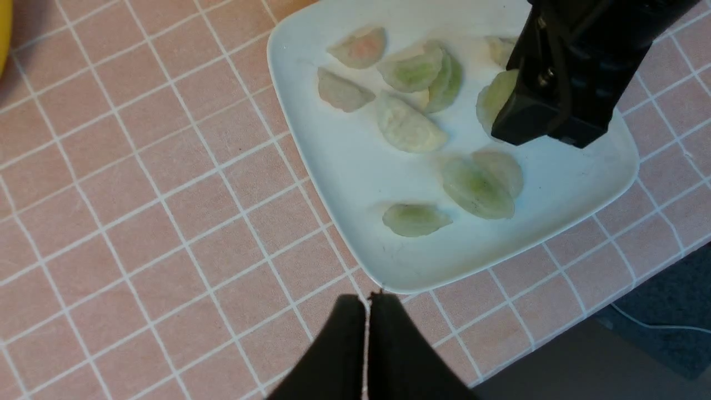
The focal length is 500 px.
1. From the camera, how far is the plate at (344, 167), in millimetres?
382
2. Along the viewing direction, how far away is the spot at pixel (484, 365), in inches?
14.8
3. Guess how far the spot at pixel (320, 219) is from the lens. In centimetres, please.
38.2
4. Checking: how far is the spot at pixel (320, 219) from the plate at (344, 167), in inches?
1.7
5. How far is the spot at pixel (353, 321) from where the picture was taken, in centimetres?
9.9
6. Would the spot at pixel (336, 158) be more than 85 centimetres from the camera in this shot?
No
